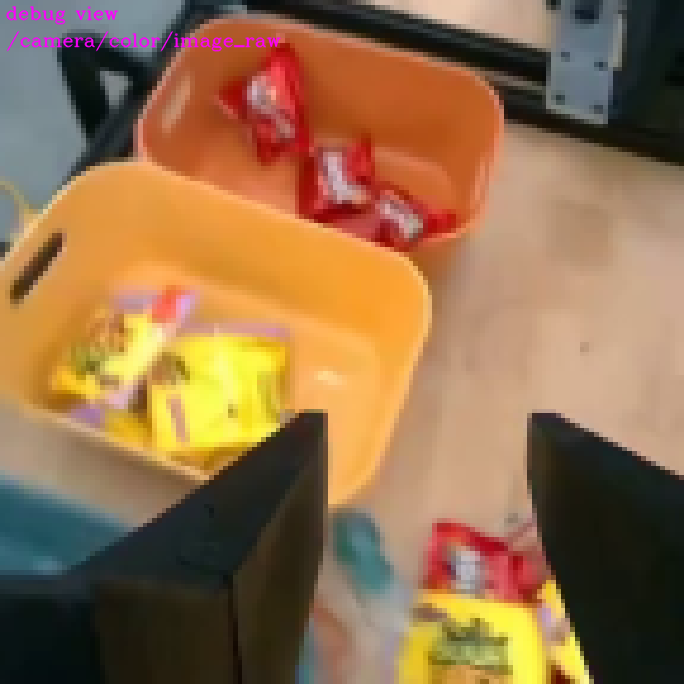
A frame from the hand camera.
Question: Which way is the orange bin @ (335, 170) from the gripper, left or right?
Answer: left

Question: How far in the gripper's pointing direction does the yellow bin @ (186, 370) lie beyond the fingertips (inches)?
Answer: 9

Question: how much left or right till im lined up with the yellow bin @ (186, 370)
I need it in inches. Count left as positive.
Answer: +5

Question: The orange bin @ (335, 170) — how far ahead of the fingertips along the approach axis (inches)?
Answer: 14

